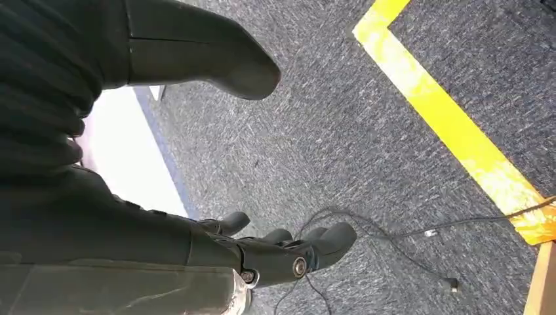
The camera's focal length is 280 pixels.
[request] I want to know how far point (255, 110) is from point (204, 88). Measure in m.
[reply] 0.354 m
[request] From where this photo was taken, how far away is point (311, 80)? Measure in m.
[reply] 0.816 m
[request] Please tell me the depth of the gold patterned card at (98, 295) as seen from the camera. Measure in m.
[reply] Not visible
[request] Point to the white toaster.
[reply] Can't see any white toaster
